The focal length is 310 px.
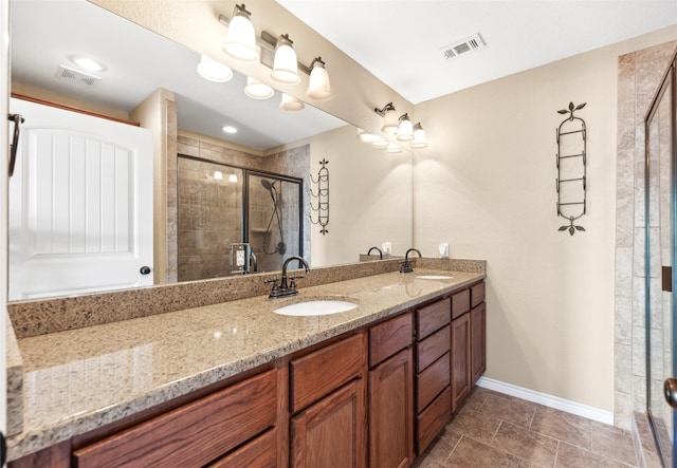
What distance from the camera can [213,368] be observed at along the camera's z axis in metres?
0.73

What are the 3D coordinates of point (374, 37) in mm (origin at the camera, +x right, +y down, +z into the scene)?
(231, -1246, 1981)

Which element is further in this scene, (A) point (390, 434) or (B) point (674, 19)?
(B) point (674, 19)

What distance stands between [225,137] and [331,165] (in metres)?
0.78

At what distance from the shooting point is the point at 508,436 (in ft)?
6.06

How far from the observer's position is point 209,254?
1.37 m

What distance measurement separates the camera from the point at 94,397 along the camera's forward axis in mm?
594

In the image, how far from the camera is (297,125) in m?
1.83

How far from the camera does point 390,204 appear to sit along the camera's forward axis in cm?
261

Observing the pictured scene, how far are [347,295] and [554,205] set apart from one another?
5.40 feet

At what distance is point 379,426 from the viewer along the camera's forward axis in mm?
1267

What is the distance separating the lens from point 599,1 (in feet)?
5.43

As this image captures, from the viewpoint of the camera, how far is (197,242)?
1336mm

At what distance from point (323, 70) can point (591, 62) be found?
1.78 m

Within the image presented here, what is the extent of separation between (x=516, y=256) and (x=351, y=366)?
1.77 metres

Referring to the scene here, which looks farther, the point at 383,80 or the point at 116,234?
the point at 383,80

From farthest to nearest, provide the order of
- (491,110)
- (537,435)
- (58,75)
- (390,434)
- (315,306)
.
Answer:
(491,110) → (537,435) → (315,306) → (390,434) → (58,75)

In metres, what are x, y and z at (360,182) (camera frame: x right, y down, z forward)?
(0.16, -0.39, 2.33)

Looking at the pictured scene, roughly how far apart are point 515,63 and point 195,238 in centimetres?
241

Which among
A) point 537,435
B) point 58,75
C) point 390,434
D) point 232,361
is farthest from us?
point 537,435

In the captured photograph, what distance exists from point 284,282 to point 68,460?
40.1 inches

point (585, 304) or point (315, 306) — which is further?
point (585, 304)

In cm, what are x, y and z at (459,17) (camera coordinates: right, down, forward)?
(69, -124, 179)
